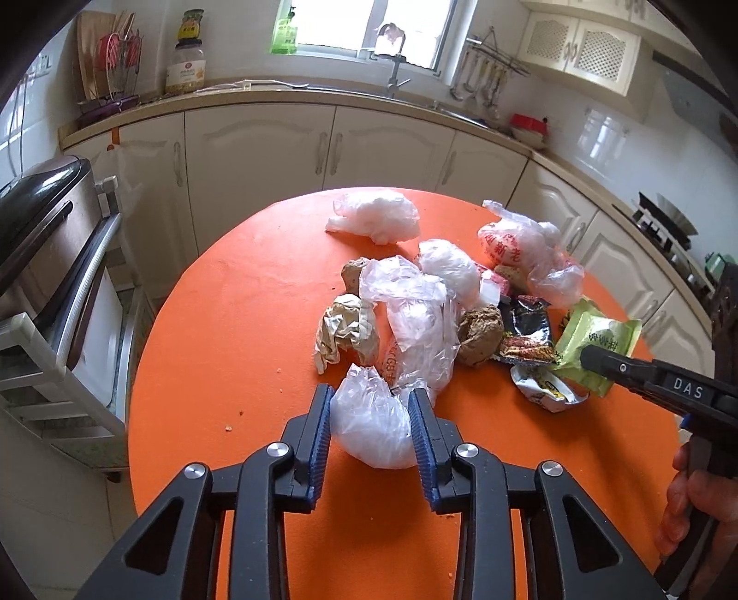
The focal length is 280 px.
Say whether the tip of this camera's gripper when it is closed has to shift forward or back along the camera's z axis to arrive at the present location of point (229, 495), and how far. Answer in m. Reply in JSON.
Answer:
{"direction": "back", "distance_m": 0.067}

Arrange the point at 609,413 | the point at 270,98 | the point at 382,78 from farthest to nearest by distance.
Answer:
the point at 382,78, the point at 270,98, the point at 609,413

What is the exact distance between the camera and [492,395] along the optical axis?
0.223 metres

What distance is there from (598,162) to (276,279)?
1.777 meters

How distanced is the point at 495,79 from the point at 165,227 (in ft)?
5.873

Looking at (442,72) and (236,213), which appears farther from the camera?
(442,72)

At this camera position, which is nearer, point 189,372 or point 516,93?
point 189,372

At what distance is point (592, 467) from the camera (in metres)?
0.191

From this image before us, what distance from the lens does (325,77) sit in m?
0.982

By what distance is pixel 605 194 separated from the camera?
1.104 m

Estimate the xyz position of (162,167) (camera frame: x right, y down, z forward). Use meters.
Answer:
(-0.594, -0.415, 0.598)

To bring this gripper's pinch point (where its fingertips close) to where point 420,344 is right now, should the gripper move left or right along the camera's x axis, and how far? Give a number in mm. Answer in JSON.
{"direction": "right", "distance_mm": 28}

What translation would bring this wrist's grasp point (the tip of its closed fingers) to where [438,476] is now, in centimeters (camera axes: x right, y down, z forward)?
(2.0, 1.2, -5.6)

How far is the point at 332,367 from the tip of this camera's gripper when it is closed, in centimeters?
8.3

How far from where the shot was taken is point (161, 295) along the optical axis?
35.66 inches

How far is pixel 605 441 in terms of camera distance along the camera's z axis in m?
0.211

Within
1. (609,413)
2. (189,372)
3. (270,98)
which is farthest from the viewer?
(270,98)

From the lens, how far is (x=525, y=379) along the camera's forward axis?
216 millimetres

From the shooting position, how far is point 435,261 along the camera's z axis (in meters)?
0.220

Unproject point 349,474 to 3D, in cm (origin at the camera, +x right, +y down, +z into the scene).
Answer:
(-1.3, 10.0, 16.4)

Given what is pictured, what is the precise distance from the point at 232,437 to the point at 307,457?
0.380 ft

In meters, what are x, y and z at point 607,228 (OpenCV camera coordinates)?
(0.865, -0.312, 0.773)

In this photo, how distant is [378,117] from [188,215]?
65.6 cm

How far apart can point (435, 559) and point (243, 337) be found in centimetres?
21.3

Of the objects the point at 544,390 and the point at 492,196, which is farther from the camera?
the point at 492,196

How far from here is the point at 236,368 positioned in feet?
0.645

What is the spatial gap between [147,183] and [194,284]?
70.7 centimetres
